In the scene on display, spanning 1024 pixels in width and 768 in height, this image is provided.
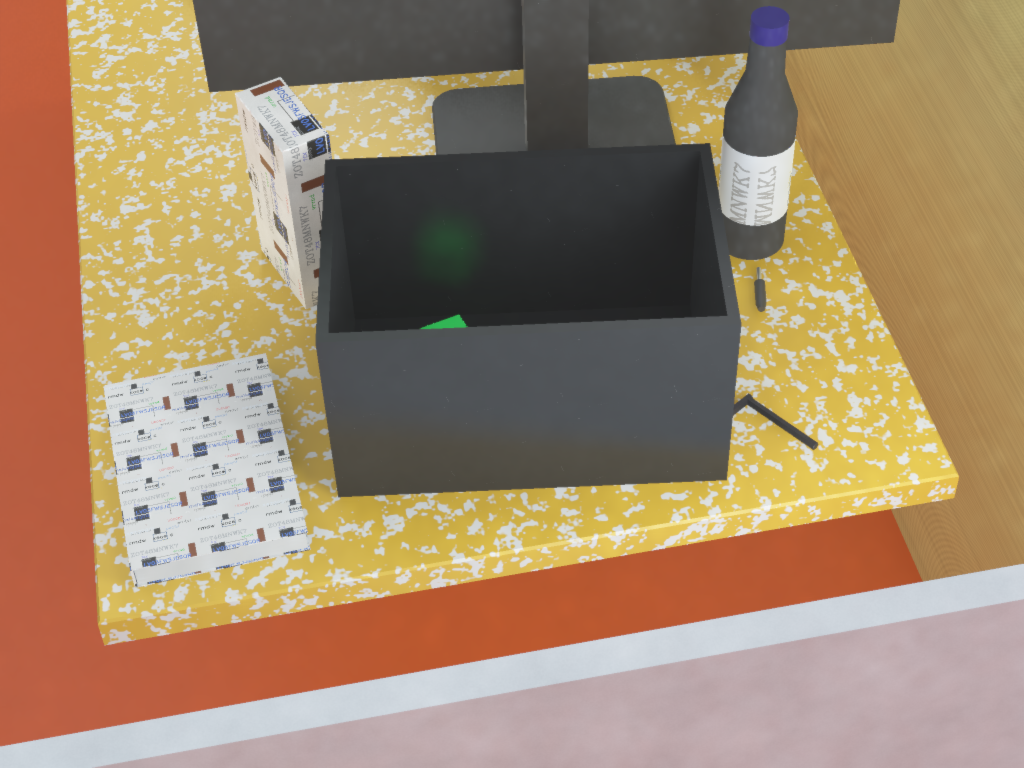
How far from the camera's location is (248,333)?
152.9 cm

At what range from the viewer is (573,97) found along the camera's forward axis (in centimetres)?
161.1

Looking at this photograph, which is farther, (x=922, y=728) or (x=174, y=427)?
(x=174, y=427)

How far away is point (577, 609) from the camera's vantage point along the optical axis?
6.926ft

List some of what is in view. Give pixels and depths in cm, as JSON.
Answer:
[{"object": "hex key", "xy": [775, 420], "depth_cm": 144.0}, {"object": "plug", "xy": [760, 291], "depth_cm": 153.5}]

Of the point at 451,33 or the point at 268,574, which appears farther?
the point at 451,33

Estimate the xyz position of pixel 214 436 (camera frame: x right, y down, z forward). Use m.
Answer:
(-0.232, 0.041, 1.422)

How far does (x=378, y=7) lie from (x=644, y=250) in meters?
0.315

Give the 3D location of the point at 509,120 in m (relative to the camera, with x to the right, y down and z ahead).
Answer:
(-0.002, -0.246, 1.699)

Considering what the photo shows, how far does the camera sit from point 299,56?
1.586 meters

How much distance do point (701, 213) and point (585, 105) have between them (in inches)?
9.52

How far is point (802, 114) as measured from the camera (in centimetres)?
230.1

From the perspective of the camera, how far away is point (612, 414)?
1.347m

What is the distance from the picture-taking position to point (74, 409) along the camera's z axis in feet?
7.702

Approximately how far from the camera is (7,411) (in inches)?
92.44

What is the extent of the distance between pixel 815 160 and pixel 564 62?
0.771m

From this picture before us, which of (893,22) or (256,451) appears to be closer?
(256,451)

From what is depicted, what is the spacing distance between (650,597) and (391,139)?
69.1cm
